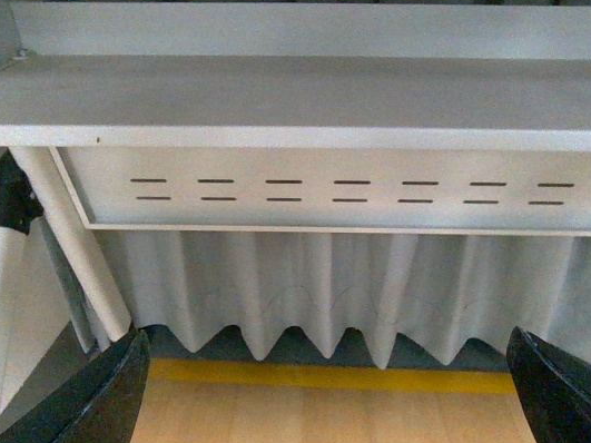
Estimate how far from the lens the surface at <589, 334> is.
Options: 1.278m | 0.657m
0.657m
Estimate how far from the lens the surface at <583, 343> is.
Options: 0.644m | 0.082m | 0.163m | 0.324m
0.644m
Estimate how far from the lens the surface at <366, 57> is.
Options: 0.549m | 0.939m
0.549m
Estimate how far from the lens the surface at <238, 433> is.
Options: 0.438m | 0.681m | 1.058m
0.681m
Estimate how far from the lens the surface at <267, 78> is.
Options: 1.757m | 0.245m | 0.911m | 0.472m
0.472m
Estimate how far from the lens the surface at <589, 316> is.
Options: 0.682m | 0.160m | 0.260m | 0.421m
0.682m
